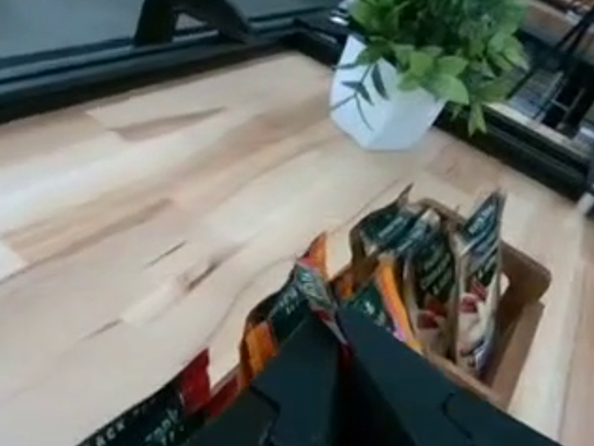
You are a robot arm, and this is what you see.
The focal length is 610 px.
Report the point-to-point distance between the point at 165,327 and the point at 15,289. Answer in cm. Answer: 6 centimetres
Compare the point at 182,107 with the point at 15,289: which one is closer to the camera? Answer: the point at 15,289
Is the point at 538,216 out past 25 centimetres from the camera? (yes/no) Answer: yes
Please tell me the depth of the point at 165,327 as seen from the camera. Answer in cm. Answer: 25 centimetres
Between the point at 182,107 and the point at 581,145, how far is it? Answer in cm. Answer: 46 centimetres
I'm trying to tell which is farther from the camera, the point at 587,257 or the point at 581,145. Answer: the point at 581,145
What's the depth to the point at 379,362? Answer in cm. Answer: 8 centimetres
